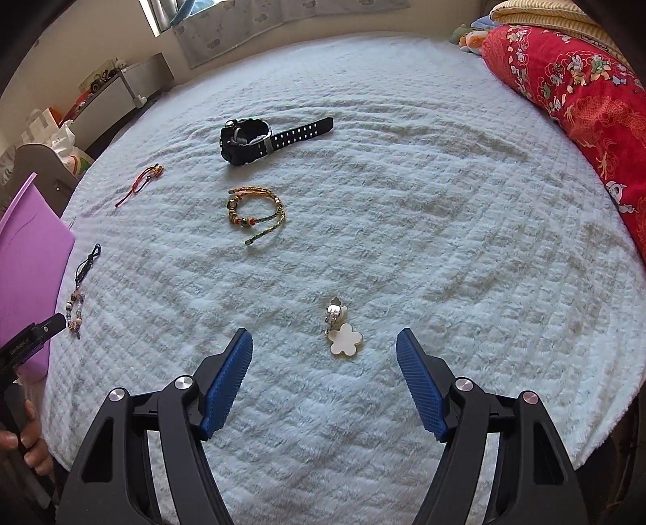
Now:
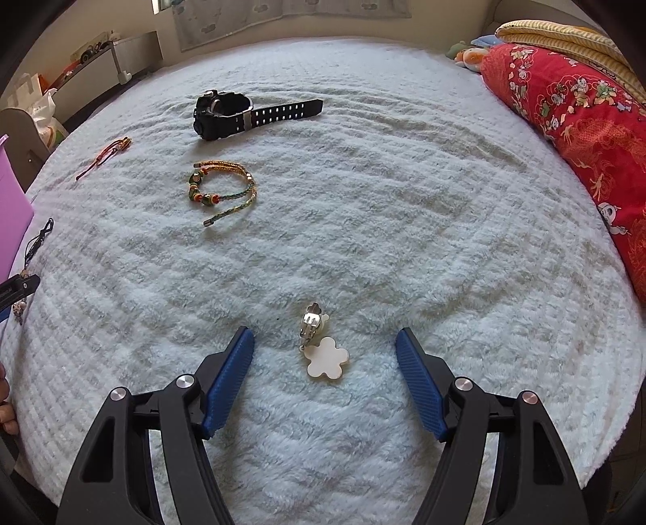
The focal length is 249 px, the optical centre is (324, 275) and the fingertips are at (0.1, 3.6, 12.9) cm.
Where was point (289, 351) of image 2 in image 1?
[318, 335]
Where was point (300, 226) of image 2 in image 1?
[322, 239]
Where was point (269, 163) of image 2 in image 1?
[293, 185]
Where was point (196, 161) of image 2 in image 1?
[230, 187]
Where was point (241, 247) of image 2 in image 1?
[277, 259]
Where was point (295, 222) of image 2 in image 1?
[318, 236]
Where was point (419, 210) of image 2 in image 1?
[420, 215]
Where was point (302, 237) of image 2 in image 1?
[324, 248]
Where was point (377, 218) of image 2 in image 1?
[384, 226]
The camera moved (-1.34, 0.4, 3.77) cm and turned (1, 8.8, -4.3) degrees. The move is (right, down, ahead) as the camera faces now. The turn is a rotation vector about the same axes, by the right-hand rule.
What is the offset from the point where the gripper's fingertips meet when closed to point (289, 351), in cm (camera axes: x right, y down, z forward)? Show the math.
Same point in image 1: (318, 335)
Lens distortion: too large to triangulate
Estimated depth: about 10.8 cm
Right of the camera = (x - centre x) * depth / focal length = (289 - 324) * 10.8 / 249 = -1.5 cm
Down from the camera = (y - centre y) * depth / focal length = (351 - 275) * 10.8 / 249 = 3.3 cm
Offset = (right, down, depth) - fingertips = (-1.5, 3.3, 10.8) - (0.1, 3.6, 12.9) = (-1.6, -0.3, -2.1) cm
Would the fingertips close on that exact spot? yes
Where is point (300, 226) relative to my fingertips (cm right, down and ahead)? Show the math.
Same point in image 1: (322, 239)
Lens distortion: small
With the camera's turn undone = (322, 239) rotated by (-1, -8.8, 4.3) degrees = (286, 242)
Disparity in y = 242 - 226 = 16 px
Pixels from centre = 242 - 275 = -33 px
Depth = (focal length * move down - pixels from centre * move ahead) / disparity = (249 * 0.4 - (-33) * 3.77) / 16 = (99.6 - (-124.41)) / 16 = 224.01 / 16 = 14.0 cm
Right of the camera = (x - centre x) * depth / focal length = (300 - 324) * 14.0 / 249 = -1.3 cm
Down from the camera = (y - centre y) * depth / focal length = (226 - 275) * 14.0 / 249 = -2.8 cm
Offset = (right, down, depth) - fingertips = (-1.3, -2.8, 14.0) - (0.1, 3.6, 12.9) = (-1.4, -6.4, 1.1) cm
Would the fingertips close on that exact spot? no
